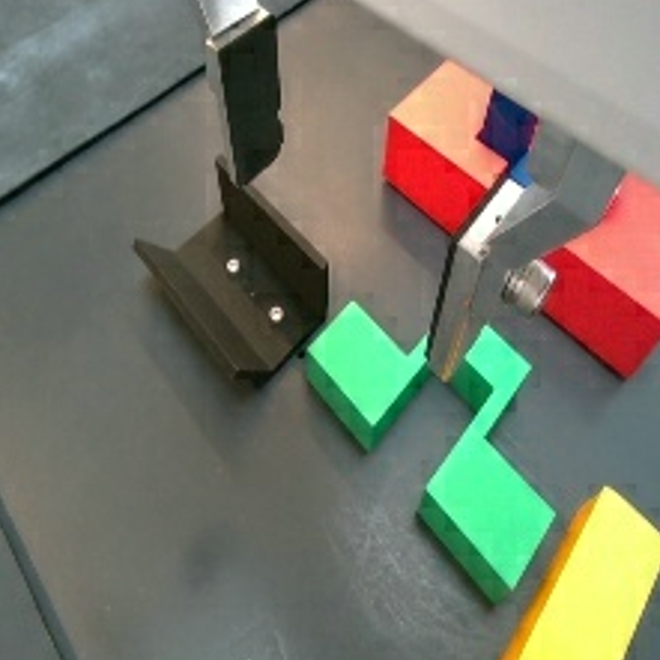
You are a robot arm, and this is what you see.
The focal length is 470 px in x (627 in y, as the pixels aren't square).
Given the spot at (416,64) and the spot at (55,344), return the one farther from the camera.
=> The spot at (416,64) lies farther out.
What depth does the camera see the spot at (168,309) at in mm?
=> Around 361 millimeters.
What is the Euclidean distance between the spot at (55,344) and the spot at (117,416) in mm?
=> Straight line: 75 millimeters.
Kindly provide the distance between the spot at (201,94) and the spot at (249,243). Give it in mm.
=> About 179 millimeters apart.
